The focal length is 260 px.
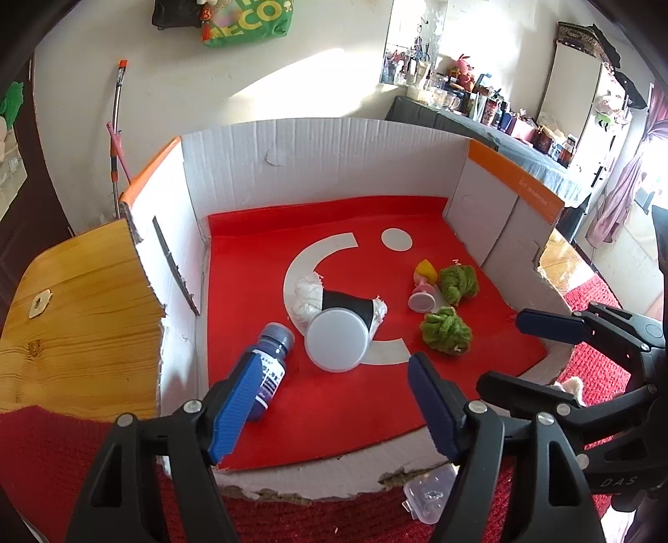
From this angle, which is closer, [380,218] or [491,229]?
[491,229]

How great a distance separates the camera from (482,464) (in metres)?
0.047

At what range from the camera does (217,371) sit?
0.148 metres

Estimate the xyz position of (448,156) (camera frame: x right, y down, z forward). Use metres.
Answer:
(0.119, -0.140, 0.224)

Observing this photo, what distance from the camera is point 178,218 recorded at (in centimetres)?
15.4

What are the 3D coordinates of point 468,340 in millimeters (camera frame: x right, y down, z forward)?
(92, 35, 157)

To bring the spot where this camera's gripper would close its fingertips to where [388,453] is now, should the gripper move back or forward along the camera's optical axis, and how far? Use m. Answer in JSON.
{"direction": "back", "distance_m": 0.019}

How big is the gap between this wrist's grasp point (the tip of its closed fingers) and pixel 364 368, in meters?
0.039

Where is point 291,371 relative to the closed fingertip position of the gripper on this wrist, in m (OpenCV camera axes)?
(-0.027, 0.017, 0.024)

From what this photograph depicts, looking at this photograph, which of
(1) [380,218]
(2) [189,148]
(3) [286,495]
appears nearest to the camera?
(3) [286,495]

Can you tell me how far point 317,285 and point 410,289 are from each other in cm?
8.4

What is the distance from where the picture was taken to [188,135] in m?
0.148

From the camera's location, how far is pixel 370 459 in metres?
0.110

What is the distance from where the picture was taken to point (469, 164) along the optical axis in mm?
224

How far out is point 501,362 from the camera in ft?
0.529

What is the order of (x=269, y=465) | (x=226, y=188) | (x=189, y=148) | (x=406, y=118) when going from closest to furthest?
1. (x=269, y=465)
2. (x=189, y=148)
3. (x=226, y=188)
4. (x=406, y=118)

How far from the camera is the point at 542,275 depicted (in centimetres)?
16.9

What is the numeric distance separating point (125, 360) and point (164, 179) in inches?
5.51

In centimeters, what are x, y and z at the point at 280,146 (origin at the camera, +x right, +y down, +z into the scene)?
(-4.5, -11.9, 18.6)

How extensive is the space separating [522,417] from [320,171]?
0.760 ft

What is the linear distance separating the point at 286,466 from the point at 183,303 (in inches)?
4.89

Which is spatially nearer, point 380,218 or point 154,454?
point 154,454

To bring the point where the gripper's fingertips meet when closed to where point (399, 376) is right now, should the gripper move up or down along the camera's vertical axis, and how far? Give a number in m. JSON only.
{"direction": "down", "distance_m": 0.023}

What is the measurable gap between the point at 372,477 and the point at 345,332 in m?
0.084

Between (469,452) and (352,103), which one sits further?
(352,103)

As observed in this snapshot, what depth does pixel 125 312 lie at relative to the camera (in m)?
0.173

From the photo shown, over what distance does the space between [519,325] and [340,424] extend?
139 millimetres
